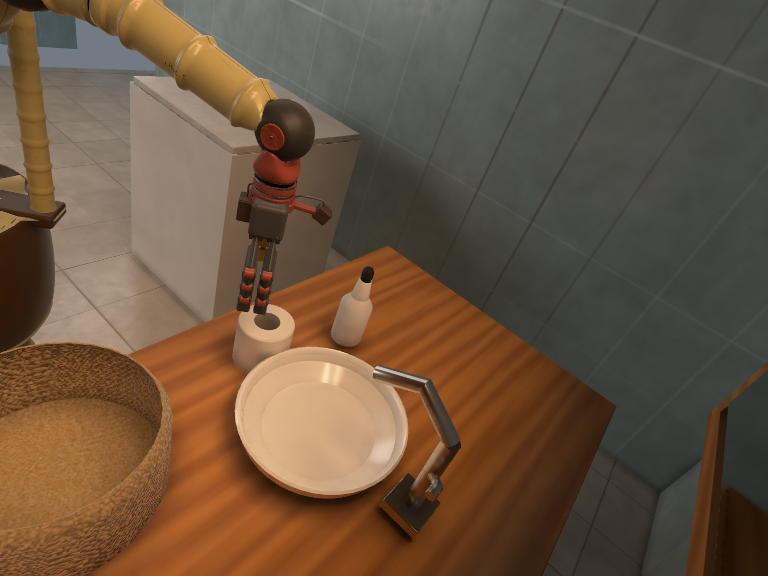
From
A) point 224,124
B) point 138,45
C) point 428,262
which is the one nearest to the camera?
point 138,45

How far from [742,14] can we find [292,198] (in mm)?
1684

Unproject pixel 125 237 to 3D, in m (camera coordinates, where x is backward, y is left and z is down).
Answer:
(-2.413, 1.352, -0.264)

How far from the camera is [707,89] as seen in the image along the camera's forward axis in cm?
159.1

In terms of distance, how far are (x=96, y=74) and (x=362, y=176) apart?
293.2 cm

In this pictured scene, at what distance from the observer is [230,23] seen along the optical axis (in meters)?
2.847

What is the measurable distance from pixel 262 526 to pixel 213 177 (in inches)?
54.39

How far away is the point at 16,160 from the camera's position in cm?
264.5

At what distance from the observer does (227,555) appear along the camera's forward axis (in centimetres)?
62.2

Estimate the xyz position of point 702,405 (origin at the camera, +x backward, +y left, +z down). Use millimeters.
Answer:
(-1922, -1327, 489)

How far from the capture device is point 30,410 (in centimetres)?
68.8

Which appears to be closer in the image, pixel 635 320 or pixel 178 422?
pixel 178 422

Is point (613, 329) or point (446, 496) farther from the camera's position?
point (613, 329)

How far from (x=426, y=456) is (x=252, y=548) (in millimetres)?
336

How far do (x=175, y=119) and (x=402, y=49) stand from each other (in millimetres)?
1119

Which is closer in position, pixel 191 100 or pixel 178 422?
pixel 178 422

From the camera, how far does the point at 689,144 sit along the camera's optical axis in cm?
167.0

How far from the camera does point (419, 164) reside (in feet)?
7.757

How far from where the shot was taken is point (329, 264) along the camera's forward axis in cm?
278.9

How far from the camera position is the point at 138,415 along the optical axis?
0.731 meters

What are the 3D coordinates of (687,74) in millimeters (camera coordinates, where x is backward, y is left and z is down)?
(-1611, -1060, -745)

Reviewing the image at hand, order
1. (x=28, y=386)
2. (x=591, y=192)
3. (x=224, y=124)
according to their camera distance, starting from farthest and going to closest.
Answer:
(x=591, y=192)
(x=224, y=124)
(x=28, y=386)

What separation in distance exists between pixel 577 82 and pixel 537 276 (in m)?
0.837
